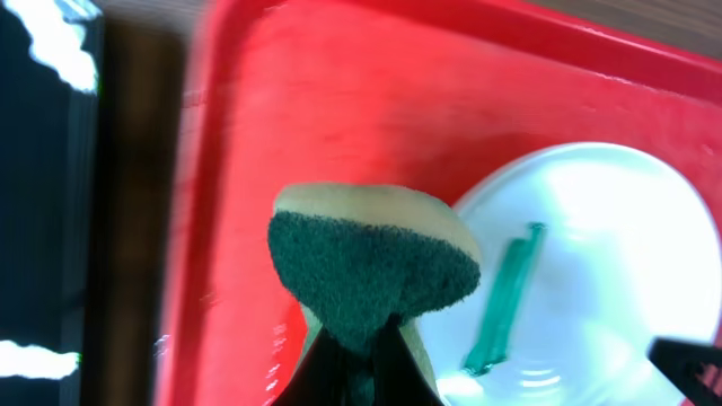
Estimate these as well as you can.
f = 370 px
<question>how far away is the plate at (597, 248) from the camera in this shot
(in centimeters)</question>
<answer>20.2 centimeters.</answer>
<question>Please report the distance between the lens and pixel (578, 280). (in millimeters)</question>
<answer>203 millimeters.</answer>
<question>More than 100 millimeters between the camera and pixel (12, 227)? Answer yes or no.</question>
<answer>Yes.</answer>
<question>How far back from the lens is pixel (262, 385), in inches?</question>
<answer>7.1 inches.</answer>
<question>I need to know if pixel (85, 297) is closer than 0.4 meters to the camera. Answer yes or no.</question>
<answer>Yes.</answer>
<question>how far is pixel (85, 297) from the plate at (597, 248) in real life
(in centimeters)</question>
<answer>25.5 centimeters.</answer>
